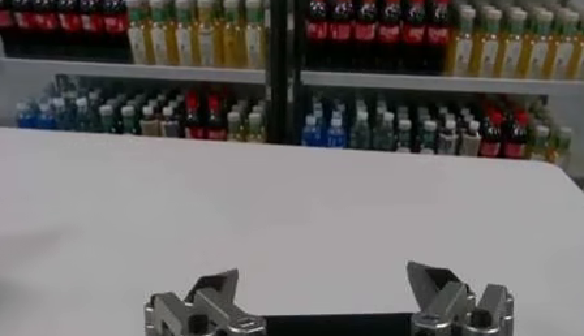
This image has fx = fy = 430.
### Please report the distance between the lens and the white table located at (323, 207). Use cm. No need to be exact. Digits only.
52

### Determine whether the surface at (185, 241) is located at a distance greater than 70 cm from the camera.
No

### Which is closer to where the photo was taken from, the surface at (239, 145) or the surface at (570, 242)?
surface at (570, 242)

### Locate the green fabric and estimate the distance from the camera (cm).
Not in view

